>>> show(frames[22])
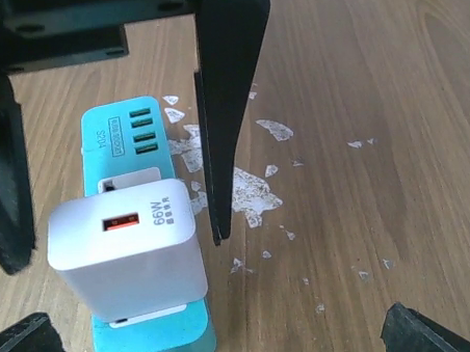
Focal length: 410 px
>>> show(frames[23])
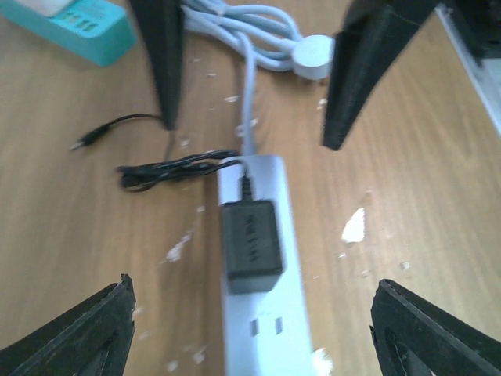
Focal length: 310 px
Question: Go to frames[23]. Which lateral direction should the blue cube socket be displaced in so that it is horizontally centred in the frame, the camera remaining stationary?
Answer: Right.

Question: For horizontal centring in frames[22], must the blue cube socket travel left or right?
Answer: Right.

